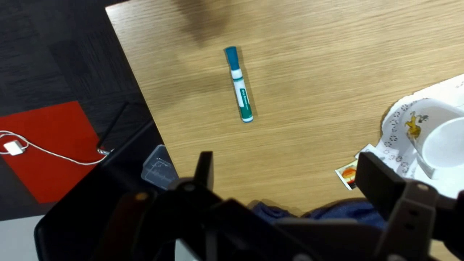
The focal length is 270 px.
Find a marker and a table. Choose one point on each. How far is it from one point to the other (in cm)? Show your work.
Marker: pixel (239, 85), depth ≈ 44.9 cm
Table: pixel (307, 104), depth ≈ 47.9 cm
Gap in the image plane ≈ 12.7 cm
Depth gap = 47.9 - 44.9 = 3.0 cm
Total distance = √(gap in the image plane² + depth gap²) = √(12.7² + 3.0²) = 13.0 cm
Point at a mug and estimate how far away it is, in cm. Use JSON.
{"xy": [432, 131], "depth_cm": 40.0}
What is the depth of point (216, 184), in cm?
58.5
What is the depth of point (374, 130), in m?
0.501
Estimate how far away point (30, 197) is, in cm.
167.7
